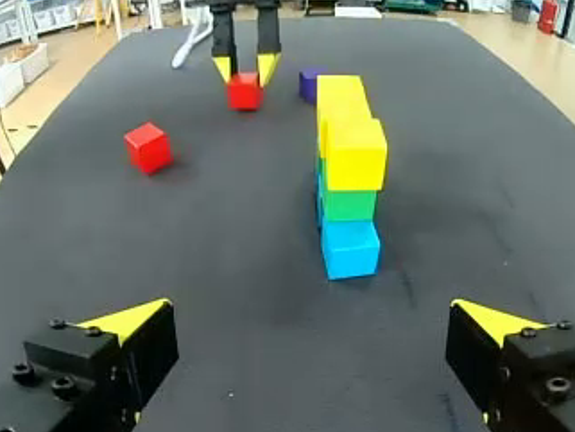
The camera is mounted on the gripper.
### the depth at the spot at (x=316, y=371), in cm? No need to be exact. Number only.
19

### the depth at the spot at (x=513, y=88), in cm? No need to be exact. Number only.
43

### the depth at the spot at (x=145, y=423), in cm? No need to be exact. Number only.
17

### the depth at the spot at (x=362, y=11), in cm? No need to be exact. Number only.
231

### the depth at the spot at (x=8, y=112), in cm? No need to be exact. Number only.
223

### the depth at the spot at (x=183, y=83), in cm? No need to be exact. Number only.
46

